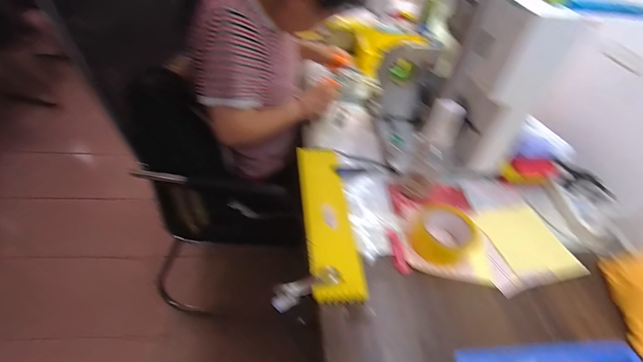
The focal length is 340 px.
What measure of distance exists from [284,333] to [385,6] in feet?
4.69

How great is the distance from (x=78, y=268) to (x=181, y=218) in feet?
2.36

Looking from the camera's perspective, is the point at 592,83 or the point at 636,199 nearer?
the point at 636,199

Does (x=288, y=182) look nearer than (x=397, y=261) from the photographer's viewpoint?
No

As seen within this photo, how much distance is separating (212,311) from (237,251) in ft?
0.76

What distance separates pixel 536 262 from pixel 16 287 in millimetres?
1590

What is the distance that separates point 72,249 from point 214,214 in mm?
1375

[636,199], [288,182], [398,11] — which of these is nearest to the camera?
[636,199]

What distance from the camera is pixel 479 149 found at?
2.375 feet

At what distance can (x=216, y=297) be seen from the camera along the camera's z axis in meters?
1.18

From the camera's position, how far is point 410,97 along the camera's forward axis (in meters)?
0.84

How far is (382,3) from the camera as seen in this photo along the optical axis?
4.946 feet

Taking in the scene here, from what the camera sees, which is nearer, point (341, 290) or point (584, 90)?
point (341, 290)

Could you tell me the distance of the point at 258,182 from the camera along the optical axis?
36.65 inches

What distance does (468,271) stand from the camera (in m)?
0.58

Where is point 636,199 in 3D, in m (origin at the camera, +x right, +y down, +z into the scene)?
(0.597, 0.037, 0.658)

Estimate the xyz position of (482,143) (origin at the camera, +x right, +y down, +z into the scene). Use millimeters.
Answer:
(336, -77, 715)

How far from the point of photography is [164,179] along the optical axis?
0.80 meters

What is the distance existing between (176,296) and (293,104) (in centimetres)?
79.9

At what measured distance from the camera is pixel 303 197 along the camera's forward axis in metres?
0.64

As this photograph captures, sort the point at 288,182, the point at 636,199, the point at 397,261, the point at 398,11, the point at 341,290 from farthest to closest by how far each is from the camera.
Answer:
the point at 398,11 > the point at 288,182 > the point at 636,199 > the point at 397,261 > the point at 341,290

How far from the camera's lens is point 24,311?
3.727 ft

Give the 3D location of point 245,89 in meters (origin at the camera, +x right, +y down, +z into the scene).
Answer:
(-0.168, -0.199, 0.733)
